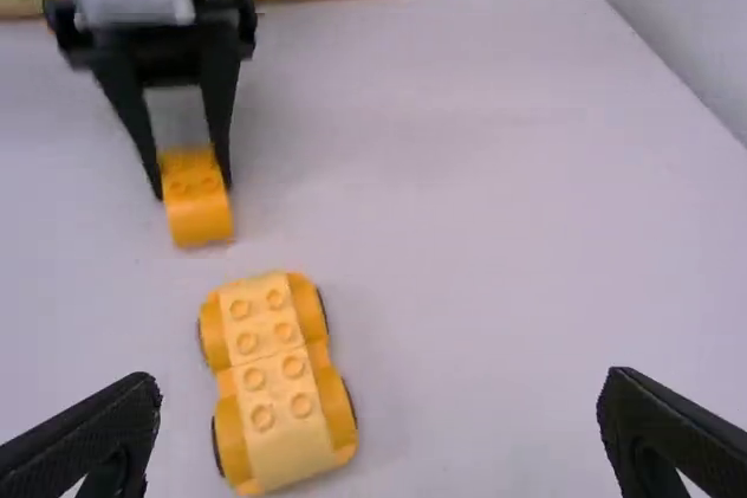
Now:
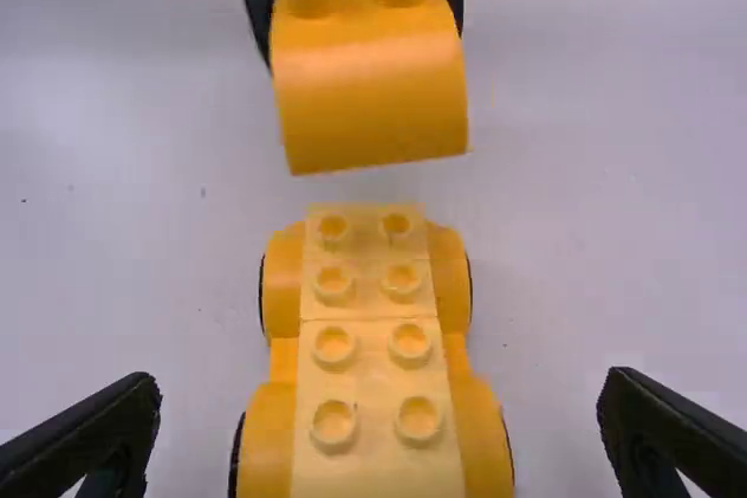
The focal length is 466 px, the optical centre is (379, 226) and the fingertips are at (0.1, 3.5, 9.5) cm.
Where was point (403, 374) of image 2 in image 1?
[291, 383]
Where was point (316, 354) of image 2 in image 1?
[245, 384]
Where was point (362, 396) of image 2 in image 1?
[272, 400]
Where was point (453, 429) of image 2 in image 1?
[319, 405]
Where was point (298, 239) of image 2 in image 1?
[217, 310]
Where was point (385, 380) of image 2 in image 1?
[282, 389]
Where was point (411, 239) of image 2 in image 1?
[283, 303]
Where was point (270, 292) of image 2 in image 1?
[208, 342]
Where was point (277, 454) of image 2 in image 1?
[236, 438]
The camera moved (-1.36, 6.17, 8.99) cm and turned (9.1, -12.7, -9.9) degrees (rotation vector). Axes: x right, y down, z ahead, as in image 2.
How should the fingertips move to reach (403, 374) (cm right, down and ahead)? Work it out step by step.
In image 1: (291, 383)
Lens distortion: small
Corrected for the turn = (291, 383) rotated by (-9.1, 12.7, 9.9) degrees = (359, 456)
Parallax in y = 456 - 374 = 82 px
Pixels from centre = 456 - 226 = 230 px
Depth = (focal length * move down - pixels from centre * move ahead) / parallax = (466 * 6.17 - 230 * 8.99) / 82 = (2875.22 - 2067.7) / 82 = 807.52 / 82 = 9.8 cm
Right of the camera = (x - centre x) * depth / focal length = (403 - 379) * 9.8 / 466 = 0.5 cm
Down from the camera = (y - centre y) * depth / focal length = (374 - 226) * 9.8 / 466 = 3.1 cm
Offset = (right, down, depth) - fingertips = (0.5, 3.1, 9.8) - (0.1, 3.5, 9.5) = (0.4, -0.4, 0.3) cm
Would closing now pinch that exact spot? maybe
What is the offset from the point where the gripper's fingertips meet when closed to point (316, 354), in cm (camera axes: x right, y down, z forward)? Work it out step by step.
In image 1: (245, 384)
Lens distortion: small
Corrected for the turn = (245, 384) rotated by (-9.1, 12.7, 9.9) degrees = (315, 445)
Parallax in y = 445 - 354 = 91 px
Pixels from centre = 445 - 226 = 219 px
Depth = (focal length * move down - pixels from centre * move ahead) / parallax = (466 * 6.17 - 219 * 8.99) / 91 = (2875.22 - 1968.81) / 91 = 906.41 / 91 = 10.0 cm
Right of the camera = (x - centre x) * depth / focal length = (316 - 379) * 10.0 / 466 = -1.4 cm
Down from the camera = (y - centre y) * depth / focal length = (354 - 226) * 10.0 / 466 = 2.7 cm
Offset = (right, down, depth) - fingertips = (-1.4, 2.7, 10.0) - (0.1, 3.5, 9.5) = (-1.5, -0.8, 0.5) cm
Would closing now pinch that exact spot? maybe
